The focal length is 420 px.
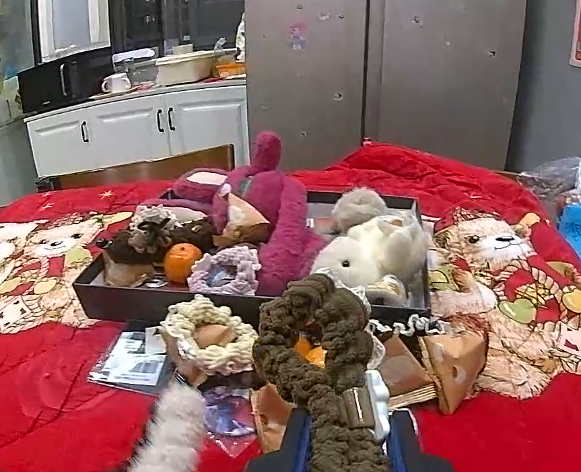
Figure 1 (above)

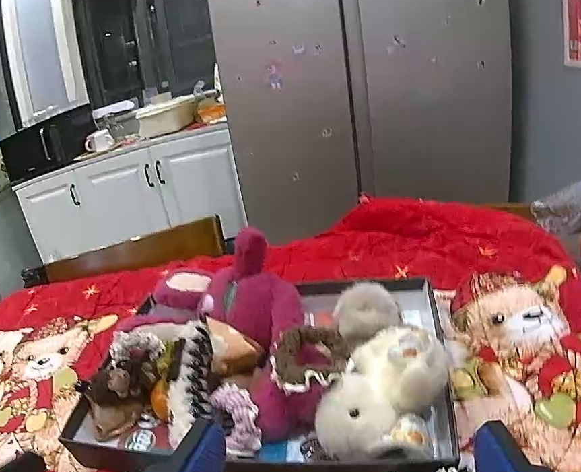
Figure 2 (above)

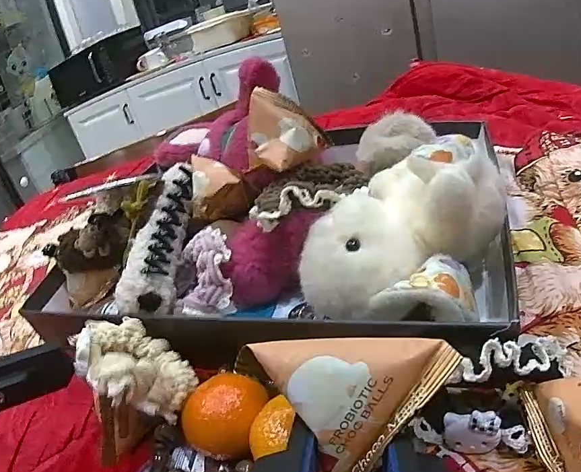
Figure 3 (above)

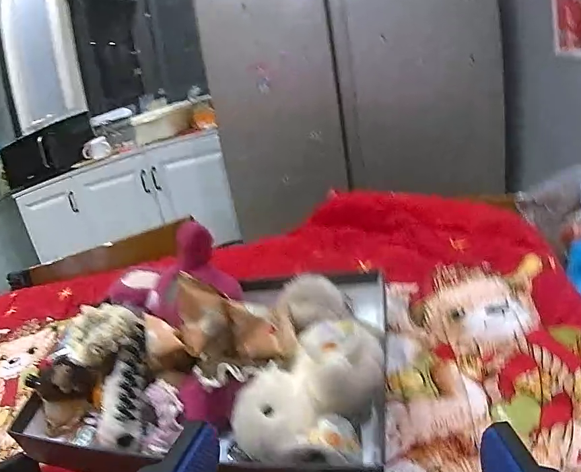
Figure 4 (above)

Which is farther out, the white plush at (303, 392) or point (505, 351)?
It's point (505, 351).
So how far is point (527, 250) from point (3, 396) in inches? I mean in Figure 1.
Estimated: 20.3 inches.
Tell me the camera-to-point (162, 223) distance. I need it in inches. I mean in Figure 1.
Point (162, 223) sits about 15.5 inches away.
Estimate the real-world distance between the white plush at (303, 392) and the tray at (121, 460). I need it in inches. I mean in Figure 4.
Approximately 5.4 inches.
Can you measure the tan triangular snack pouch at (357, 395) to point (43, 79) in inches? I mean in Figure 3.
97.4 inches or so.
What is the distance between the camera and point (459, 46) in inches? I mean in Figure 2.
Close to 42.3 inches.
